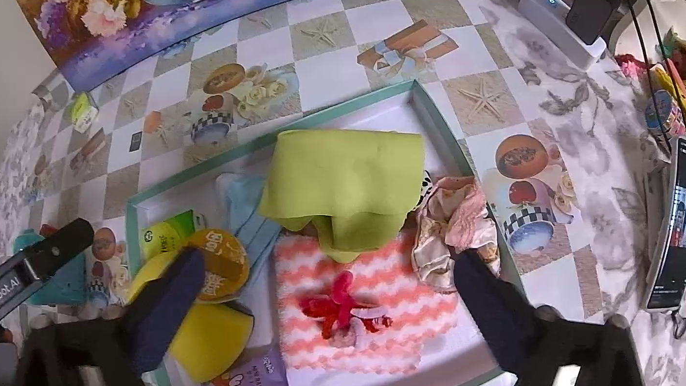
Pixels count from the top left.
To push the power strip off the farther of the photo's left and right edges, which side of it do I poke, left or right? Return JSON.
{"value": "right"}
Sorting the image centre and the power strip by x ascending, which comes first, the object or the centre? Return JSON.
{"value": "the centre"}
